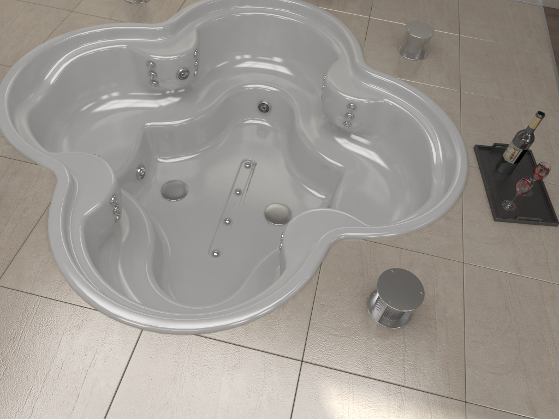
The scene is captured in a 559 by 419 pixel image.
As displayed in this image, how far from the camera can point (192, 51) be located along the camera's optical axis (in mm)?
2473

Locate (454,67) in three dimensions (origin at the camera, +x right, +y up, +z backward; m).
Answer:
(0.89, 0.73, -2.47)

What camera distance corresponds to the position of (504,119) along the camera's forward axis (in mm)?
2251

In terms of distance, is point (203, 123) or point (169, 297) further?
point (203, 123)

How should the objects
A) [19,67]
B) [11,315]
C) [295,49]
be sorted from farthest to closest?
[295,49] → [19,67] → [11,315]

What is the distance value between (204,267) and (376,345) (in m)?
1.09

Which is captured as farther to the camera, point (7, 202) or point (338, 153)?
point (338, 153)

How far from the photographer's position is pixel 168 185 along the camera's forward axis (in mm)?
2655

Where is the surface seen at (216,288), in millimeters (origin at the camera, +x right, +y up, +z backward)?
(-298, -379, -2307)

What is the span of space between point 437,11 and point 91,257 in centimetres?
231

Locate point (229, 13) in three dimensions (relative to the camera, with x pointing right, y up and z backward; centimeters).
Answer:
(-28, 108, -268)

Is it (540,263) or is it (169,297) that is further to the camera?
(169,297)

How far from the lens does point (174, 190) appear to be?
2636mm

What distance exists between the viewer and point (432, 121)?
88.6 inches

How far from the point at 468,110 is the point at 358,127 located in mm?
522

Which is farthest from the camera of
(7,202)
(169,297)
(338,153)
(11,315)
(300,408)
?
(338,153)

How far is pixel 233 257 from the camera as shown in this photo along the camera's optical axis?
2420mm

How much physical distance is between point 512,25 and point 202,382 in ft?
8.46

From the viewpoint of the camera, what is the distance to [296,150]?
273 cm

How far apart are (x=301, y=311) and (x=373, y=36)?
5.46ft

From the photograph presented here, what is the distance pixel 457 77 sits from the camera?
242cm

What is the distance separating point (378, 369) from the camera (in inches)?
58.3

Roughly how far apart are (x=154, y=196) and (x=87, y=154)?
67 cm
